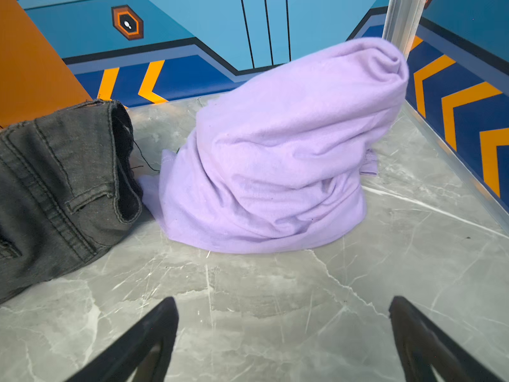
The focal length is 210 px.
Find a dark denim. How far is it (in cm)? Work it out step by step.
Pixel: (51, 185)
Endpoints: (44, 116), (67, 273)
Span in pixels = √((67 - 44)² + (273 - 116)²) = 159 px
True span ≈ 13.9 cm
Distance = focal length × true span / span in pixels = 210 × 13.9 / 159 = 18.4 cm
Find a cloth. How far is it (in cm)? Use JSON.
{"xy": [275, 149], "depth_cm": 19.0}
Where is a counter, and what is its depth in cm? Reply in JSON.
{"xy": [283, 281], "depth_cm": 19.1}
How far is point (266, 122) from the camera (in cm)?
18.1
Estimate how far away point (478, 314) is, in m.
0.163
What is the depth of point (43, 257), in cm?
19.5
